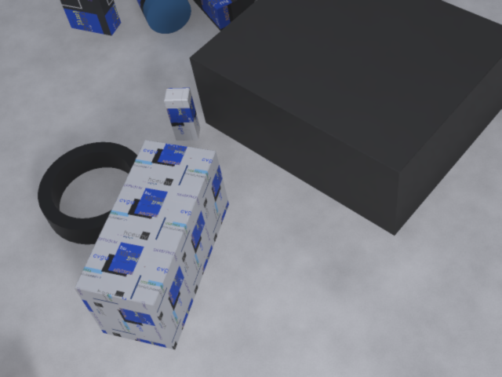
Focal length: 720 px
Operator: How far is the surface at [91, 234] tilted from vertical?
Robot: approx. 0 deg
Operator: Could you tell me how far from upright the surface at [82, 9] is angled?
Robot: approx. 0 deg
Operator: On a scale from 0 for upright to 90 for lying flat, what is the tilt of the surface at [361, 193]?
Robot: approx. 0 deg
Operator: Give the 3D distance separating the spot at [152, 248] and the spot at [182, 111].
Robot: approx. 18 cm
